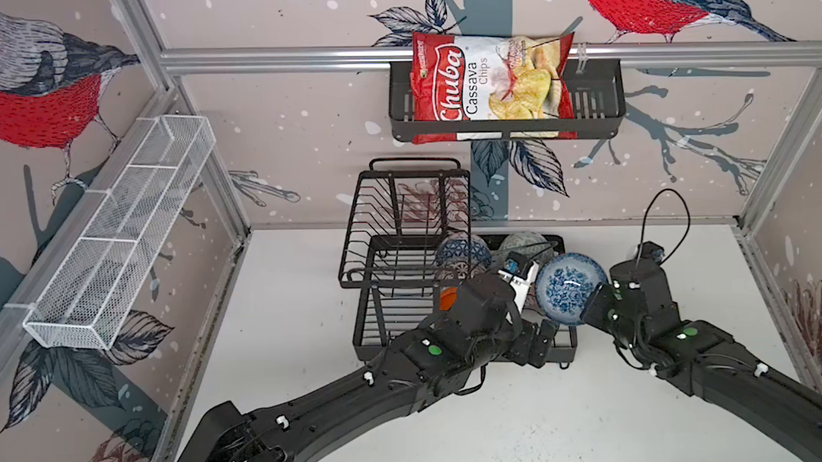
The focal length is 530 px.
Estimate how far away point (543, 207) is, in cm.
126.7
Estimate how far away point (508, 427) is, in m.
0.926
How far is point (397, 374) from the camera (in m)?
0.560
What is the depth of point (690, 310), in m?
1.099
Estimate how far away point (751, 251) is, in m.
1.251
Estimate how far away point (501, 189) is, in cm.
123.3
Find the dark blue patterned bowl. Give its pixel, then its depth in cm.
(464, 252), 114.0 cm
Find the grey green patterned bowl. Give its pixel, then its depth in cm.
(524, 242), 112.9 cm
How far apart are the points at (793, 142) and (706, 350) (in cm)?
73.1
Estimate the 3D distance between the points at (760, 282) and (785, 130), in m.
0.321
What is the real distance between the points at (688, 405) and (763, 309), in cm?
31.1
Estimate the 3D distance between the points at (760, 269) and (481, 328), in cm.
88.7
